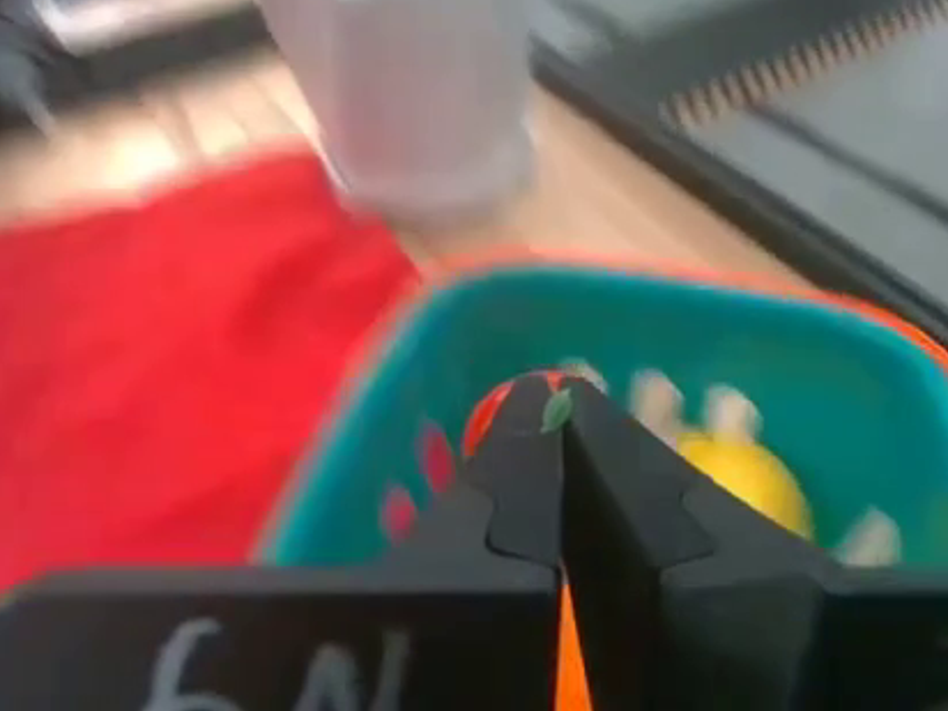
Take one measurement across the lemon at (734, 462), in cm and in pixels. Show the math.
Physical size ≈ 4.6 cm
Edges: (691, 433), (809, 512)
Size in pixels = √((809 − 691)² + (512 − 433)²) = 142 px
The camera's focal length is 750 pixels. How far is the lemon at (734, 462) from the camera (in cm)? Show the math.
Distance = focal length × physical size / size in pixels = 750 × 4.6 / 142 = 24.3 cm
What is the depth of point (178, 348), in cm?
35.3
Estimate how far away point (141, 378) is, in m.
0.341
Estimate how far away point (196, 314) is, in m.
0.369
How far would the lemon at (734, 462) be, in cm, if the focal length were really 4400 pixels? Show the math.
Distance = focal length × physical size / size in pixels = 4400 × 4.6 / 142 = 142.5 cm
